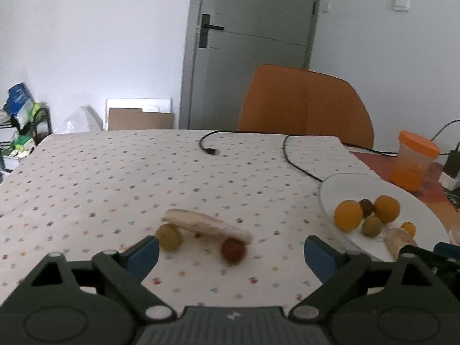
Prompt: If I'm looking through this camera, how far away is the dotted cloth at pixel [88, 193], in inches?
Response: Approx. 11.8 inches.

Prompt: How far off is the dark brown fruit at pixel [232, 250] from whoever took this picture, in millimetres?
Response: Approx. 235 millimetres.

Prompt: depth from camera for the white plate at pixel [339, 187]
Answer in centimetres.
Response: Approx. 34.3 centimetres.

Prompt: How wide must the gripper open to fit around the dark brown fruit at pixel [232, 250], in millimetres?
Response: Approx. 25 millimetres.

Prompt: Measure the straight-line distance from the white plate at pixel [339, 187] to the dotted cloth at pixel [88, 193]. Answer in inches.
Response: Approx. 13.9 inches.

